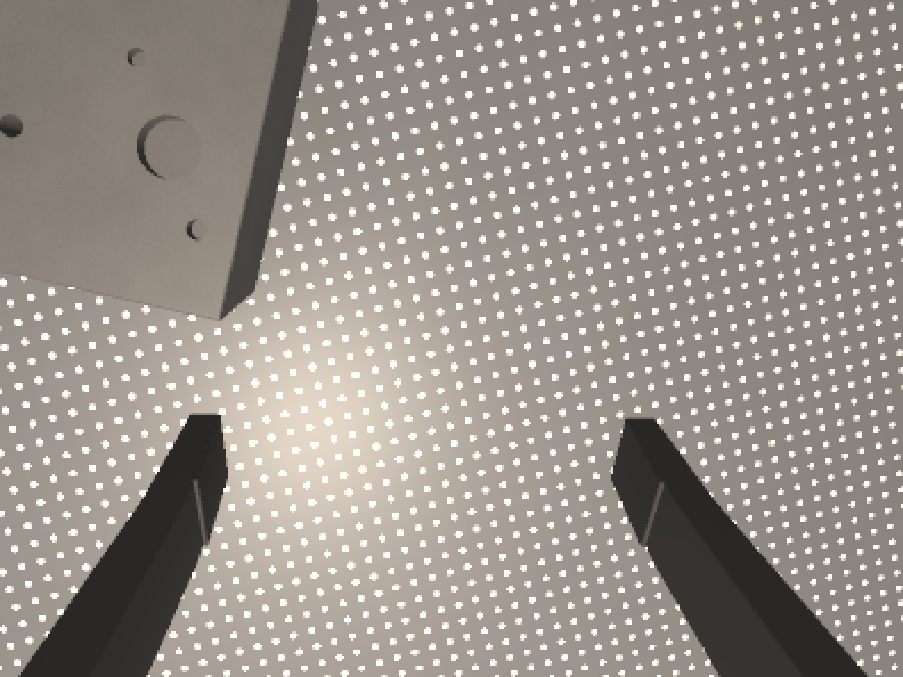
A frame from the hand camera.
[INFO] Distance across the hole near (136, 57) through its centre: 0.2 inches
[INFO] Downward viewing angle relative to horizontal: 75 deg
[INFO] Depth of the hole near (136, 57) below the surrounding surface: 0.2 inches
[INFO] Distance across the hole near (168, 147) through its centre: 0.7 inches
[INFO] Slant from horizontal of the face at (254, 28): 0 deg
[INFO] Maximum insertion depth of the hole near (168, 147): 0.3 inches
